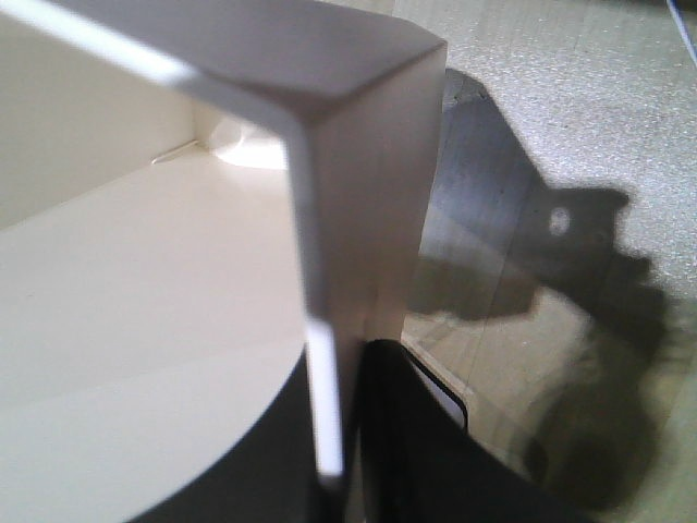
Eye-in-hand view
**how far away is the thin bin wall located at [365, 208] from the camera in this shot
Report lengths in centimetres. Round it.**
11

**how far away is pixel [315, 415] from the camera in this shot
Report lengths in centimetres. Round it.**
8

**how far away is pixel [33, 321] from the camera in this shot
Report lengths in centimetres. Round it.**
28

